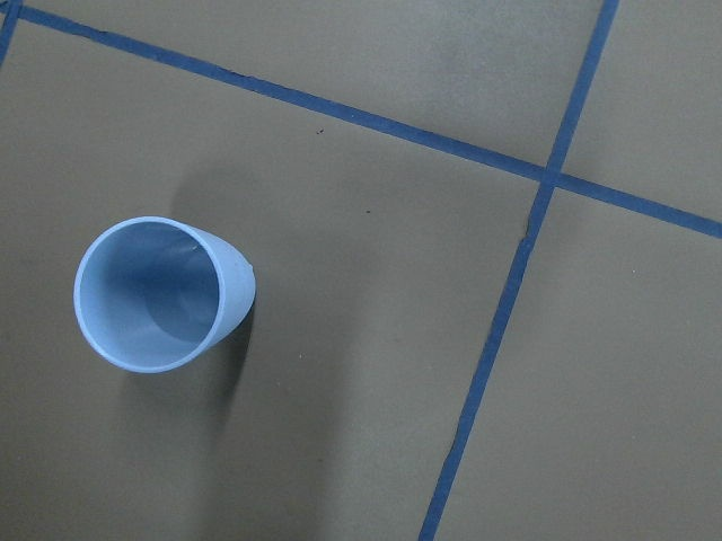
> Distance of the spot at (430, 203) from the lens?
35.7 centimeters.
> For the log: distance between the spot at (430, 203) and the spot at (581, 383)?
15.9 centimeters.
> Say the depth of the spot at (446, 175).
35.6 centimeters.
> How far off is the spot at (607, 32) from whoever took this picture?
34.9 centimeters.
> How distant is the spot at (446, 175) from the spot at (641, 520)?
26.8 centimeters.
> Judging from the image, how far is the spot at (621, 253) from the spot at (461, 174)?
11.9 centimeters.
> If I'm looking through this camera, how far away is the spot at (461, 174)?
35.6 centimeters.
